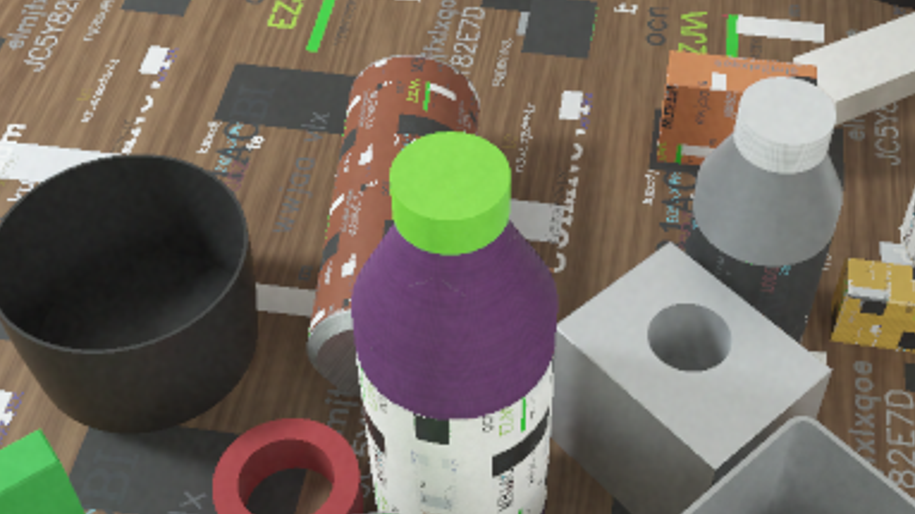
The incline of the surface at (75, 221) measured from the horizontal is 86 degrees.
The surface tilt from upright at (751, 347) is 90 degrees.
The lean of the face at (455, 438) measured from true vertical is 0 degrees.
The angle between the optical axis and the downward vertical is 39 degrees.
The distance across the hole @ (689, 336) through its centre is 0.027 m.
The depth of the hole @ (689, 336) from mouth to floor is 0.031 m.
